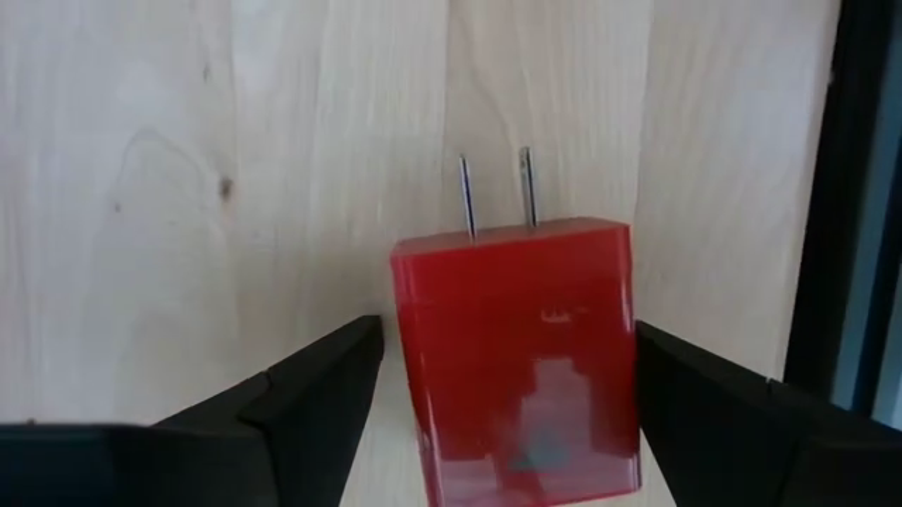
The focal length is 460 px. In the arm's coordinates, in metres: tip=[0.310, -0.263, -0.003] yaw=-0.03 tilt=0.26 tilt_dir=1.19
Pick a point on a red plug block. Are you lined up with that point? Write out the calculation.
Red plug block: pixel (513, 359)
Going straight down, the gripper lands at: (497, 337)
Gap right in the picture ≈ -0.001 m
Gap up in the picture ≈ 0.003 m
Picture right, in the arm's axes = (cos(yaw), sin(yaw)) = (cos(-0.03), sin(-0.03)) = (1.000, -0.030)
Picture up, in the arm's axes = (-sin(yaw), cos(yaw)) = (0.030, 1.000)
Move = gap right * picture right + gap up * picture up = -0.001 * (1.000, -0.030) + 0.003 * (0.030, 1.000) = (-0.001, 0.003) m
New position = tip + move = (0.310, -0.263) + (-0.001, 0.003) = (0.309, -0.260) m
Distance to move = sqrt((-0.001)^2 + 0.003^2) = 0.003 m
Lined up (within 0.02 m)? 0.003 < 0.02, so yes
